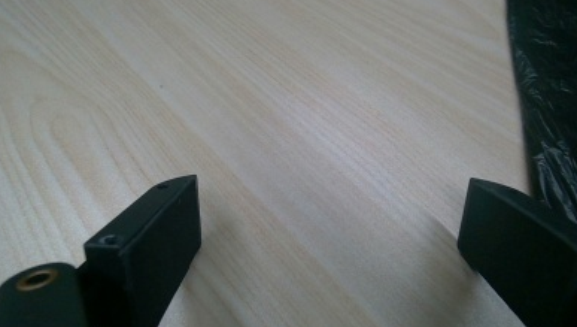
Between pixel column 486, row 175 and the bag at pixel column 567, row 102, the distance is 0.053 meters.
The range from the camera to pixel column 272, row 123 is 0.125 meters.
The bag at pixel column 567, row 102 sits 0.127 meters from the camera.
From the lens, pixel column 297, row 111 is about 0.128 meters away.
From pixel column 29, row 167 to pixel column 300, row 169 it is 0.096 meters.
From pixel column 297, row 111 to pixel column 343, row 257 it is 0.059 meters.
